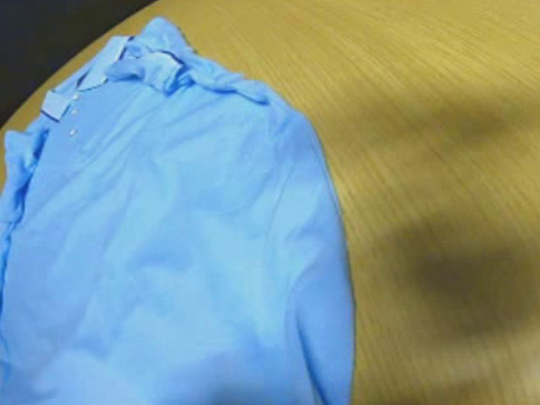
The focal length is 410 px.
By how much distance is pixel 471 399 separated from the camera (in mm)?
128

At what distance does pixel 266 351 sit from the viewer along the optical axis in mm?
177

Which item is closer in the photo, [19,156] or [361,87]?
[361,87]

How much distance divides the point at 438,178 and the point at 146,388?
20.9 cm

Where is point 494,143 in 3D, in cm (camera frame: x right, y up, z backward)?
(10.6, 3.7, -16.7)

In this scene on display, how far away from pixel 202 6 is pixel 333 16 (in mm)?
171

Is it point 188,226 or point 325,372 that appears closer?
point 325,372

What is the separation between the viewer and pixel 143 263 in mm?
245

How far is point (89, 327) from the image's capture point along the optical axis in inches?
9.86

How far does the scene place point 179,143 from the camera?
0.278 metres

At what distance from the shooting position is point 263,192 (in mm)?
220

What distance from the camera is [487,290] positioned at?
0.145 metres

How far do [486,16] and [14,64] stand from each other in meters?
0.698

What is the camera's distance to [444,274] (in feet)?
0.518

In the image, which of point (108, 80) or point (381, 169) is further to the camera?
point (108, 80)

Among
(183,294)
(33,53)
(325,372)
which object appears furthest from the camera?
(33,53)

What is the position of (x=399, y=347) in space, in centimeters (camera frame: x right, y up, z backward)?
(5.8, -7.0, -15.5)

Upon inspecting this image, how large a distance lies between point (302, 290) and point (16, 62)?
686mm

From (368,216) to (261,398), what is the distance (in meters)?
0.113

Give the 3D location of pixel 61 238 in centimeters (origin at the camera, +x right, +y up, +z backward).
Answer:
(-18.7, -2.9, -31.8)

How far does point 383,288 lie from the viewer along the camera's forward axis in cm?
16.9

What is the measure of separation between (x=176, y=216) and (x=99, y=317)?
0.328 ft

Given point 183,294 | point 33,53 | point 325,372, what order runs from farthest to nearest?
point 33,53 → point 183,294 → point 325,372
